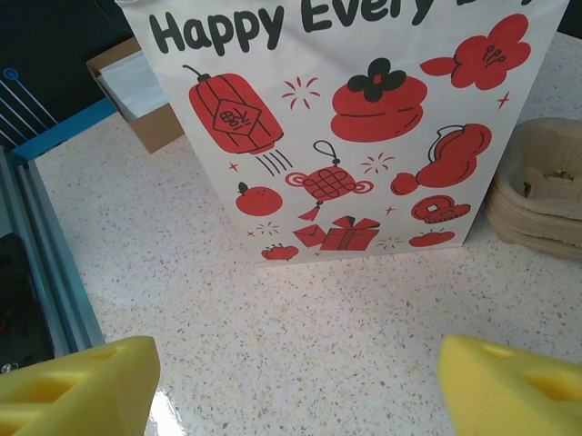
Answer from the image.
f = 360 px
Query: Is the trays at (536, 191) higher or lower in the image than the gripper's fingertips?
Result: The trays at (536, 191) is higher in the image.
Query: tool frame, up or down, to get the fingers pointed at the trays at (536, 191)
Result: Move the gripper down.
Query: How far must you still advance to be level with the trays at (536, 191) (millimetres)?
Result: The trays at (536, 191): 224 millimetres.
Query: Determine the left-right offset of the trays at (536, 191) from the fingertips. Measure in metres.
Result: Close to 0.214 metres right.
